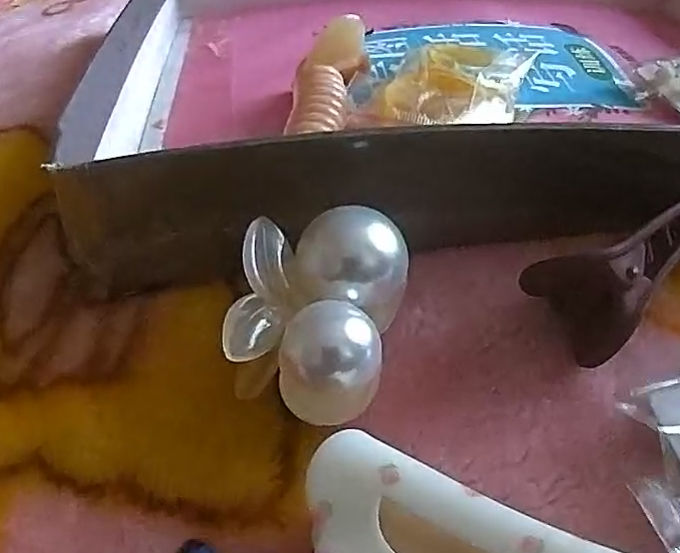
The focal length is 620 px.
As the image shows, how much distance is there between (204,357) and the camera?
0.470ft

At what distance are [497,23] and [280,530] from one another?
10.15 inches

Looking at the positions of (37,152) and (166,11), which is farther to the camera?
(166,11)

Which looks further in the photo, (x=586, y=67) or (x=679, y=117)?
(x=586, y=67)

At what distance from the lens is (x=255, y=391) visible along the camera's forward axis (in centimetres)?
13.5

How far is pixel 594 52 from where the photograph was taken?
0.256 m

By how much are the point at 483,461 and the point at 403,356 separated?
32 mm

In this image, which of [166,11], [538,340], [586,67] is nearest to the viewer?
[538,340]

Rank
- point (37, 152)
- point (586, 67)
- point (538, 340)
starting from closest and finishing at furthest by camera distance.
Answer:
point (538, 340) < point (37, 152) < point (586, 67)

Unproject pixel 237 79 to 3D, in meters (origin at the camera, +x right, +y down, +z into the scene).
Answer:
(-0.044, -0.082, 0.245)

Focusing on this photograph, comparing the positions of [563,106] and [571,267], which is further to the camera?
[563,106]

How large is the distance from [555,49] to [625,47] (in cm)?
4.9

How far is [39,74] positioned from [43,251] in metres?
0.150

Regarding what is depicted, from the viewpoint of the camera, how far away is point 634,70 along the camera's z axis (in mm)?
246

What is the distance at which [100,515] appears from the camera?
0.381 ft

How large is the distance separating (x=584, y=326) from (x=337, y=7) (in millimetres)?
240

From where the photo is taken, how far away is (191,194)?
0.137 meters

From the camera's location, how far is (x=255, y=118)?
0.217 metres

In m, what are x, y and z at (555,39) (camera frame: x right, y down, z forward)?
(0.095, -0.116, 0.264)

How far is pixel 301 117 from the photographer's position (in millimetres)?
182

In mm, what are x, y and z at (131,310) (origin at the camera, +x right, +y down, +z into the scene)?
(-54, 7, 153)

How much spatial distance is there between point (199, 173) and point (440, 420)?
76 millimetres

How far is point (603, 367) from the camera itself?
135mm
